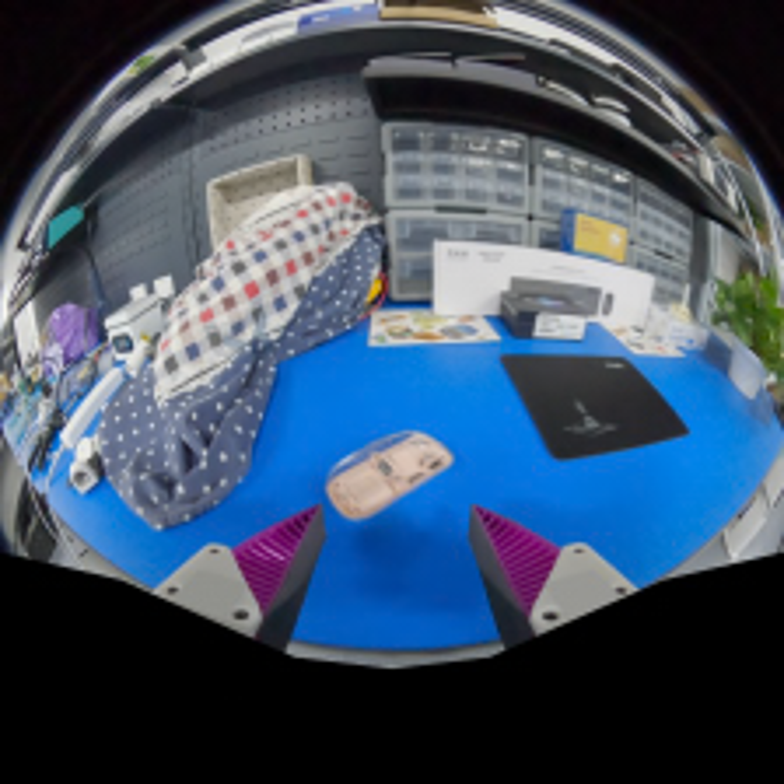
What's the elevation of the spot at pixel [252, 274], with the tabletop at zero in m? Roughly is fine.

0.14

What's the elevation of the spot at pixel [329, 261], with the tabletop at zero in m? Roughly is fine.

0.13

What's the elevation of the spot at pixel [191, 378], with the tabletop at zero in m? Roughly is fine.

0.05

